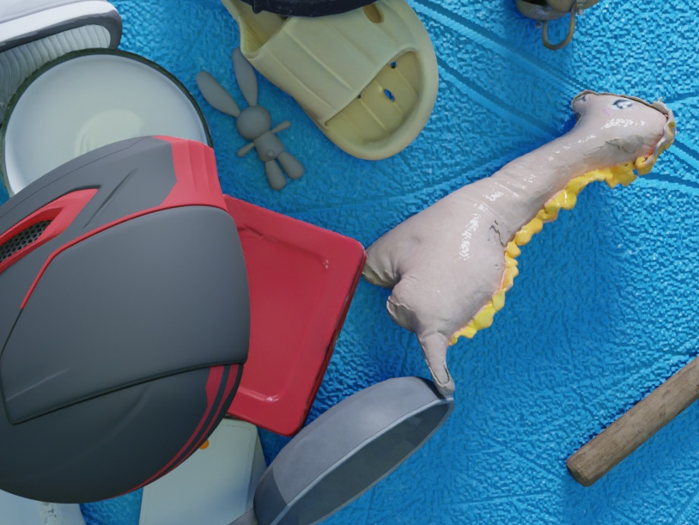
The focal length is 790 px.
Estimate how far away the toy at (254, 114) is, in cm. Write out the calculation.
Edge pixels: (205, 71), (283, 188)
Physical size ≈ 11.1 cm
Apparent size = √((283 − 205)² + (188 − 71)²) = 141 px
Depth = focal length × physical size / apparent size = 790 × 11.1 / 141 = 62.2 cm
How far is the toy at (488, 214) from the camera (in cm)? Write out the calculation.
Edge pixels: (666, 104), (430, 374)
Physical size ≈ 27.4 cm
Apparent size = √((666 − 430)² + (374 − 104)²) = 359 px
Depth = focal length × physical size / apparent size = 790 × 27.4 / 359 = 60.3 cm
